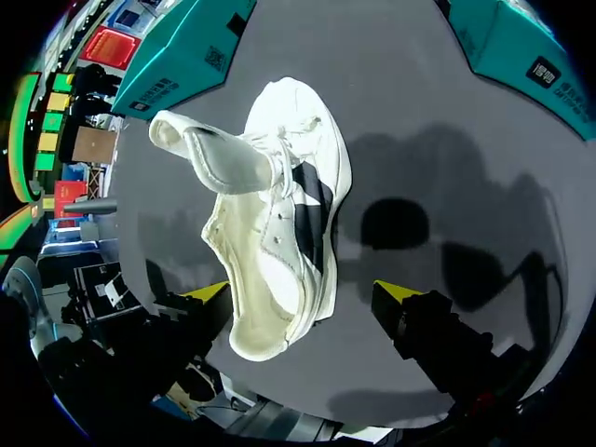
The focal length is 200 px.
From the viewpoint of this photo, point (245, 116) is 26.2 centimeters away.
Comparing point (393, 124) and point (236, 309), the smaller distance from the camera belongs to point (236, 309).
The z-distance from the camera to point (223, 185) is 8.7 centimeters.
The camera is separated from point (197, 300) by 7.5 centimeters.
Comparing point (232, 321) and point (351, 264), the smaller distance from the camera belongs to point (351, 264).
As the crow flies, point (393, 124) to point (197, 300) is 23.3 centimeters.
